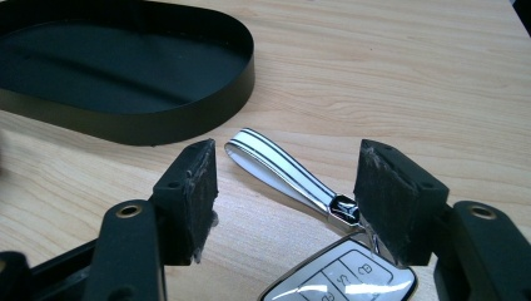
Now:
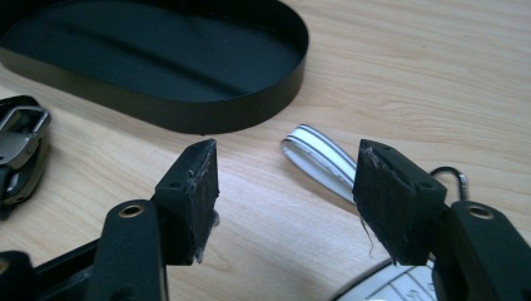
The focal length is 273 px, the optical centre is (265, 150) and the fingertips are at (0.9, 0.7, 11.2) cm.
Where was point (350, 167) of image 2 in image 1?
[291, 166]
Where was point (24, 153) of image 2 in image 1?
out of view
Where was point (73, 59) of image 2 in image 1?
[29, 83]
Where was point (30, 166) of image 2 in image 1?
out of view
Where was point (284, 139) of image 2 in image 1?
[227, 143]
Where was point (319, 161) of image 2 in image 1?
[262, 162]
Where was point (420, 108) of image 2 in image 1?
[364, 106]
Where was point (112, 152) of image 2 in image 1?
[62, 169]
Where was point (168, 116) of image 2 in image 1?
[120, 129]
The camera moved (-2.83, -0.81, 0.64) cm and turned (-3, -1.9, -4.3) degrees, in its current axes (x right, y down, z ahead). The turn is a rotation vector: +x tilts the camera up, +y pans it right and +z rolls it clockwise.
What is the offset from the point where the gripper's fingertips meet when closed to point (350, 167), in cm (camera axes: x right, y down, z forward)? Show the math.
Match in image 1: (291, 166)
Lens distortion: small
Without the rotation = (291, 166) rotated by (3, 1.9, 4.3) degrees = (299, 154)
Shift in x = 299 - 350 = -51 px
Pixels from centre = 299 - 265 = 34 px
Depth = (focal length × move right - pixels from centre × move ahead) / shift = (273 × (-2.83) - 34 × 0.64) / (-51) = (-772.59 - 21.76) / (-51) = -794.35 / (-51) = 15.6 cm
Right of the camera = (x - centre x) × depth / focal length = (350 - 265) × 15.6 / 273 = 4.9 cm
Down from the camera = (y - centre y) × depth / focal length = (167 - 150) × 15.6 / 273 = 1.0 cm
From the fingertips = (right, down, depth) - fingertips = (4.9, 1.0, 15.6) - (0.9, 0.7, 11.2) = (4.0, 0.3, 4.4) cm
Would closing now pinch that exact spot? no
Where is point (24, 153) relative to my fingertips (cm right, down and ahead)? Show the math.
Match in image 1: out of view, so can't triangulate
Depth by eye ≈ 14.5 cm
Right of the camera = (x - centre x) × depth / focal length = (24 - 265) × 14.5 / 273 = -12.8 cm
Down from the camera = (y - centre y) × depth / focal length = (153 - 150) × 14.5 / 273 = 0.2 cm
From the fingertips = (right, down, depth) - fingertips = (-12.8, 0.2, 14.5) - (0.9, 0.7, 11.2) = (-13.7, -0.5, 3.3) cm
Would closing now pinch that exact spot? no
